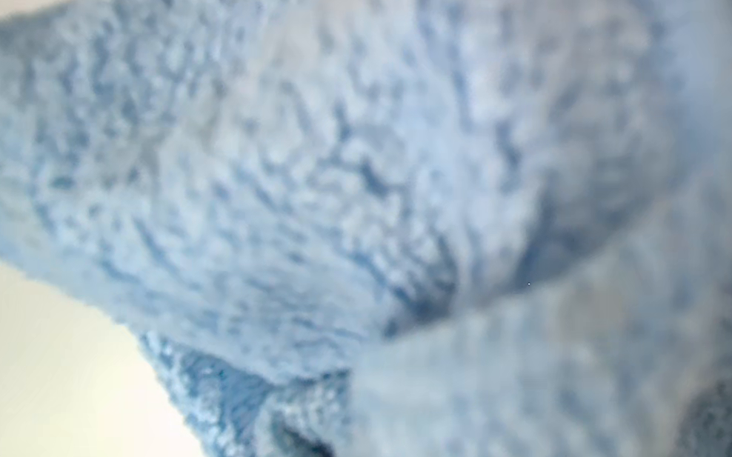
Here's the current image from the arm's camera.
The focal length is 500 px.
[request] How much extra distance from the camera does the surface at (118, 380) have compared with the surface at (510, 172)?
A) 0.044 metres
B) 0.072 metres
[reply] B
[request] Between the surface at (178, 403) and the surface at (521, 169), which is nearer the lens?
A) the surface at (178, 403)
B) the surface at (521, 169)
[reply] B
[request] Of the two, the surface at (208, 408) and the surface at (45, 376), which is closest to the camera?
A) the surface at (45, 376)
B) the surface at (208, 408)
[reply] B
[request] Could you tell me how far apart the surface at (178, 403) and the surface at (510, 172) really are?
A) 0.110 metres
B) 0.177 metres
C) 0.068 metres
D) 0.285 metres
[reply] C
